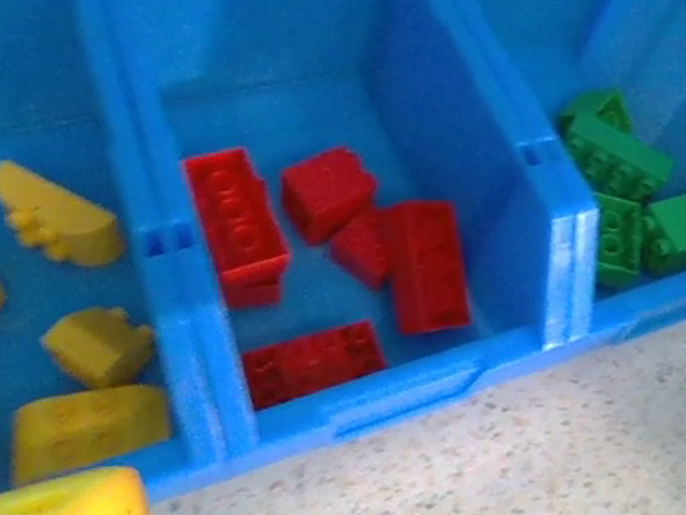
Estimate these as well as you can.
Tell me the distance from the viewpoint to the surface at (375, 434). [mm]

around 336 mm

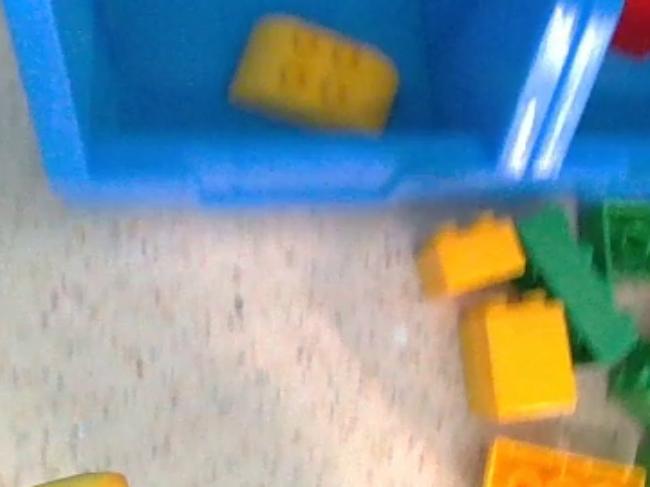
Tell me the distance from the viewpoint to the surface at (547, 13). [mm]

around 197 mm

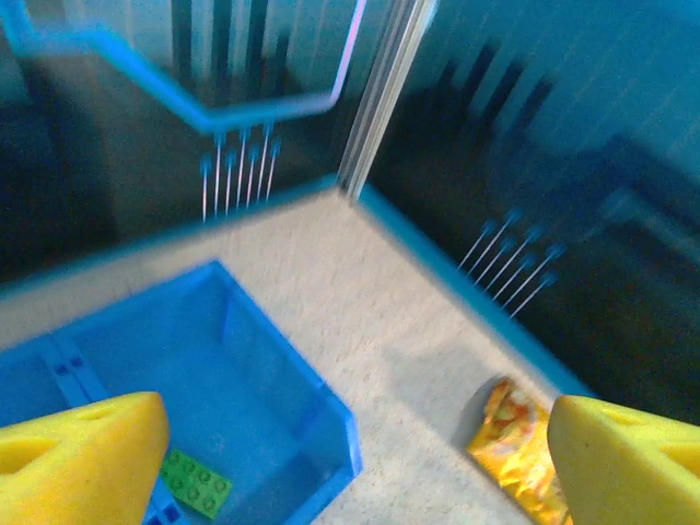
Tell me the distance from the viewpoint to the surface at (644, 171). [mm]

around 462 mm

